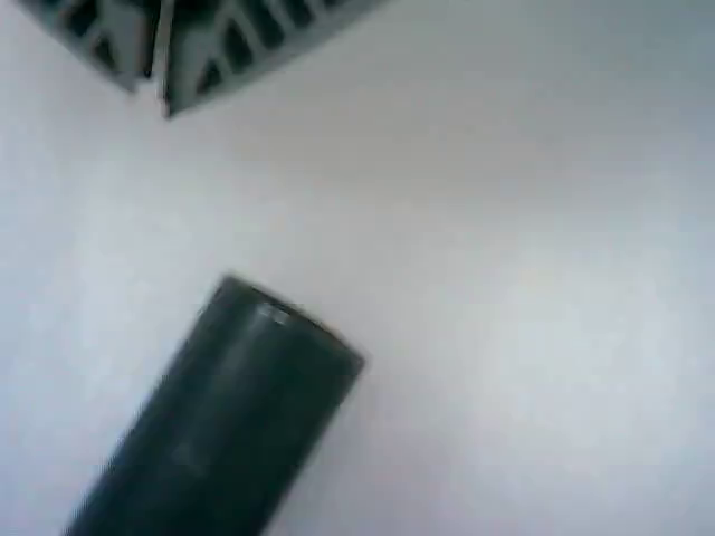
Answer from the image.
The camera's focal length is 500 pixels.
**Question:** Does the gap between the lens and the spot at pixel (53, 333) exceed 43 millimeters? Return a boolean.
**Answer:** False

